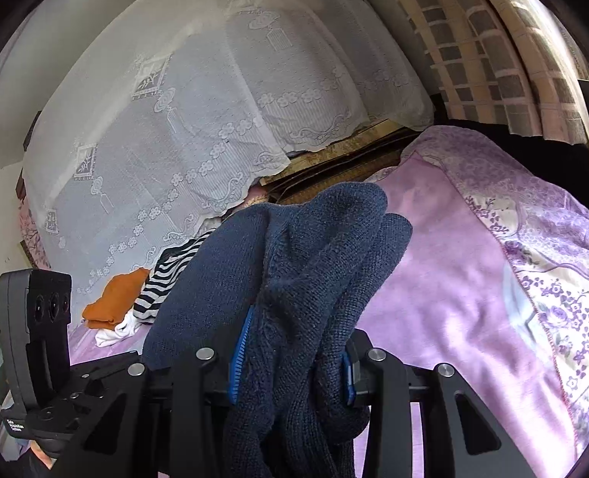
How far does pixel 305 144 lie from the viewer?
22.47 inches

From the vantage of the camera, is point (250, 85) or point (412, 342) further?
point (250, 85)

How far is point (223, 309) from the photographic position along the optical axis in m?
0.126

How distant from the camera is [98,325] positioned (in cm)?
41.7

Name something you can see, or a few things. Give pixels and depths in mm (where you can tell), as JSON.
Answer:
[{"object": "orange garment", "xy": [113, 298], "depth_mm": 456}, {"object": "floral purple quilt", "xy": [551, 234]}]

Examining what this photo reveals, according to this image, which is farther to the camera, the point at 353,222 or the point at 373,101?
the point at 373,101

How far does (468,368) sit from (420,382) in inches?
3.56

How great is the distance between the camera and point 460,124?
359 mm

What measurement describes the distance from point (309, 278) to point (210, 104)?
642 millimetres

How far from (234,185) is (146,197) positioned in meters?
0.359

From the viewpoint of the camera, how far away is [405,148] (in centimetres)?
50.6

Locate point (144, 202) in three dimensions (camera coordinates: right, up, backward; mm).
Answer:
(-534, 137, -711)

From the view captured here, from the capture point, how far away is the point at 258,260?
13.9 centimetres

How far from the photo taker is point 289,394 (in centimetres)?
7.5

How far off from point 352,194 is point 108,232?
99.8 centimetres

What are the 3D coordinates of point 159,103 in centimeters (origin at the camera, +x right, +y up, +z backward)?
(-42.6, 44.2, -57.1)

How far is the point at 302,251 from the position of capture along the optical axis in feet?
0.374

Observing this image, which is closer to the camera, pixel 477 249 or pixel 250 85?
pixel 477 249
